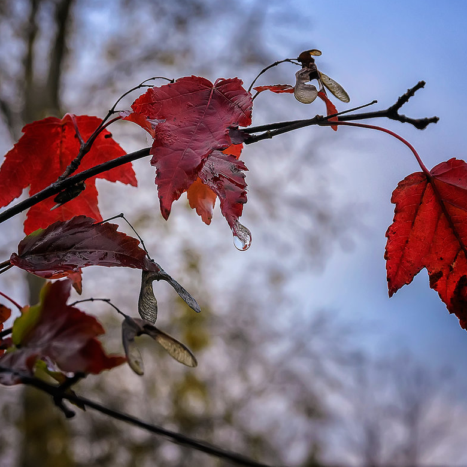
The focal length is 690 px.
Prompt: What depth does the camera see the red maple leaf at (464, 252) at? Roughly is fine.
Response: 21 cm

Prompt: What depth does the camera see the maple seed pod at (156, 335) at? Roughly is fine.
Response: 17 cm

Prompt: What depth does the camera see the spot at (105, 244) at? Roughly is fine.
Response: 19 cm

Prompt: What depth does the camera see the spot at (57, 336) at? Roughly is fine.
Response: 16 cm

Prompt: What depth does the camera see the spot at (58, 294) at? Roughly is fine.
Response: 16 cm

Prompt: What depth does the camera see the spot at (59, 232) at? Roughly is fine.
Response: 20 cm

